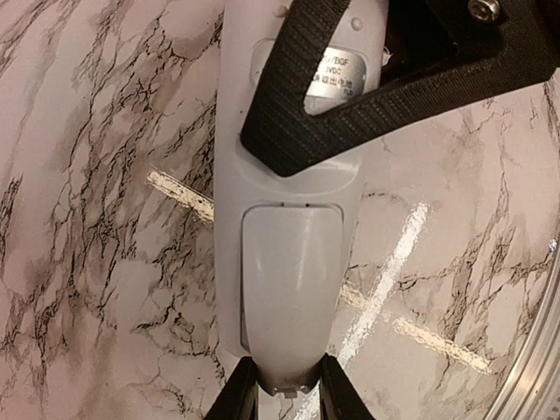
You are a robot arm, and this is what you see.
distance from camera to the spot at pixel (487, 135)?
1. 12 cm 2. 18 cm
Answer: 2. 18 cm
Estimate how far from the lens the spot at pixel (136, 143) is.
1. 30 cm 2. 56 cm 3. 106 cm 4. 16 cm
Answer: 4. 16 cm
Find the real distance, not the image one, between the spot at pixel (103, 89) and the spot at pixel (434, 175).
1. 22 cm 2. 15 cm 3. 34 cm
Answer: 1. 22 cm
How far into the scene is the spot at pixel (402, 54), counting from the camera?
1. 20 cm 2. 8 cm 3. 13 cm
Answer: 2. 8 cm
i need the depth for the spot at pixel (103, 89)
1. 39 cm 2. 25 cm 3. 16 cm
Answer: 3. 16 cm
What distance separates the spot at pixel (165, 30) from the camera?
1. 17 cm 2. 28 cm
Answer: 1. 17 cm
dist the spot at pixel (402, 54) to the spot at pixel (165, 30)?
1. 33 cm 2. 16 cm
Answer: 2. 16 cm
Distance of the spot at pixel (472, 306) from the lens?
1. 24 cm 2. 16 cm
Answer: 2. 16 cm
